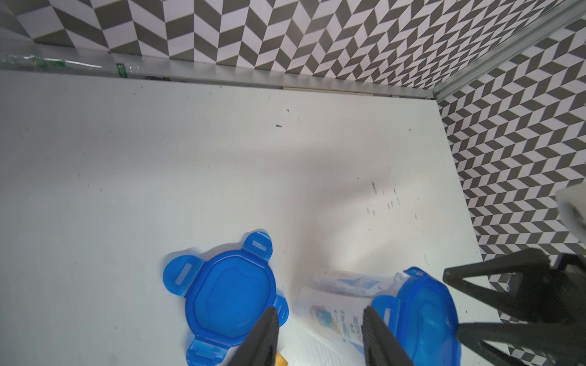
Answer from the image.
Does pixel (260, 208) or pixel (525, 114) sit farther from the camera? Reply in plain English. That would be pixel (525, 114).
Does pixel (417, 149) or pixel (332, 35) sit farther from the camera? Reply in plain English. That would be pixel (417, 149).
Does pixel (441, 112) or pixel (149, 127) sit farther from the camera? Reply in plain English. That would be pixel (441, 112).
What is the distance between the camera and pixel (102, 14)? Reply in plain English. That's 7.1 inches.
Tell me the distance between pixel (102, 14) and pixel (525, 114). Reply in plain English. 27.9 inches
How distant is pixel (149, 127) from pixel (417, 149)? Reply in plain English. I'd say 18.7 inches.
